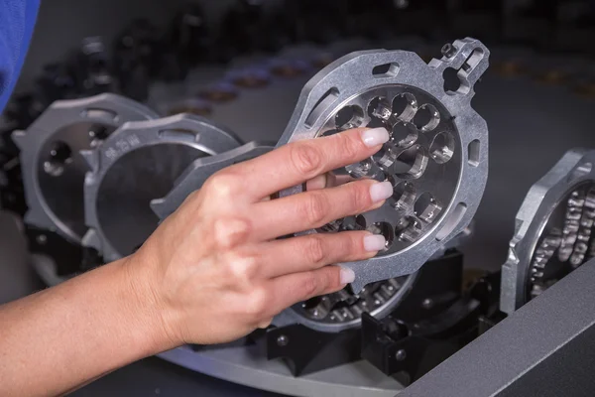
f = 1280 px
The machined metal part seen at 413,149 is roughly 13 cm across.
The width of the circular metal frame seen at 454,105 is 13 cm.
